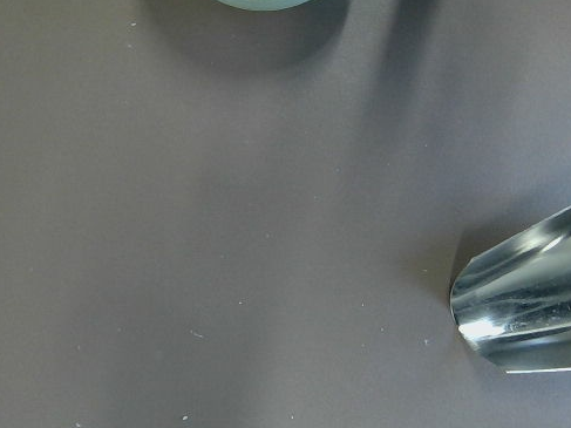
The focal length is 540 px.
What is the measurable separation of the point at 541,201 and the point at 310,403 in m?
0.191

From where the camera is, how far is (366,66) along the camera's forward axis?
0.349 metres

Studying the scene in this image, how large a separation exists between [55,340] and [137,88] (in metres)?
0.165

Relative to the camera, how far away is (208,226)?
0.336 meters

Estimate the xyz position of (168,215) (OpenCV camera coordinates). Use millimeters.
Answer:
(-73, 1, 336)

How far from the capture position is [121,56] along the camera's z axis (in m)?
0.346

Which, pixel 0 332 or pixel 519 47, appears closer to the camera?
pixel 0 332

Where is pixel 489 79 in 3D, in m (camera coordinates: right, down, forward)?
(0.129, -0.085, 0.350)

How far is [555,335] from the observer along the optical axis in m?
0.322

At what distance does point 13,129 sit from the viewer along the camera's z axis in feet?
1.111

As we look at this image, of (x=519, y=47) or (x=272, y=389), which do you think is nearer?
(x=272, y=389)

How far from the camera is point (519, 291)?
32.3 cm

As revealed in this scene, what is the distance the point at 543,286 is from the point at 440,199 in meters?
0.078

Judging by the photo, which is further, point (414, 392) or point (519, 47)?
point (519, 47)

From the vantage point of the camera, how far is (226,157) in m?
0.341

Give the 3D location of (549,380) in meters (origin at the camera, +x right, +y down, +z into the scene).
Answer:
(0.161, 0.102, 0.333)

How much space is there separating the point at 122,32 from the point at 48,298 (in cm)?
17.4

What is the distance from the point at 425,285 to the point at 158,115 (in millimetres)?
197

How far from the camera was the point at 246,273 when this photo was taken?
1.096ft

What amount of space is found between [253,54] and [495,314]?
0.717ft

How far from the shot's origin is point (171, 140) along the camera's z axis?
34.1 centimetres
